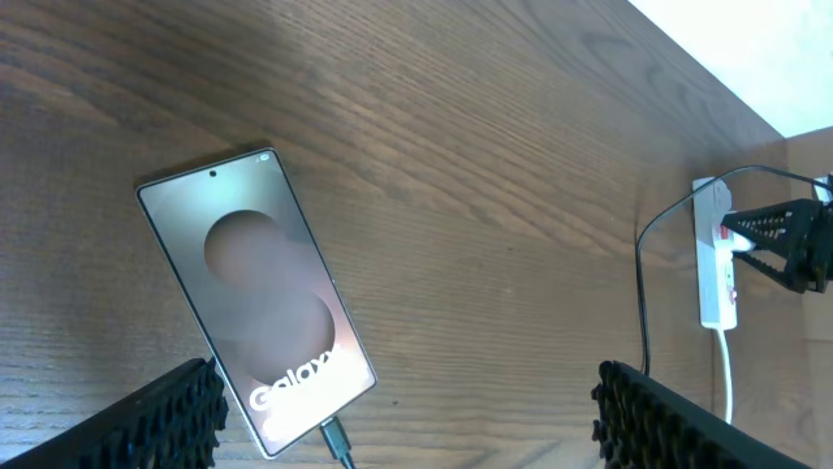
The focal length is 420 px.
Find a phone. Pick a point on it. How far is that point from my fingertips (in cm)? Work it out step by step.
Where the fingertips would meet: pixel (415, 385), depth ≈ 9.5 cm
Phone: pixel (221, 209), depth ≈ 23.4 cm
Forward = object depth - fingertip depth = 23.4 - 9.5 = 13.9 cm
Right of the fingertips ≈ -10.9 cm
Down from the fingertips ≈ -4.8 cm
Distance = sqrt(forward^2 + right^2 + down^2) = sqrt(13.9^2 + (-10.9)^2 + (-4.8)^2) = 18.3 cm
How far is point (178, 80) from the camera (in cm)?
23.7
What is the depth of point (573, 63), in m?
0.469
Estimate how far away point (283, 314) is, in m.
0.246
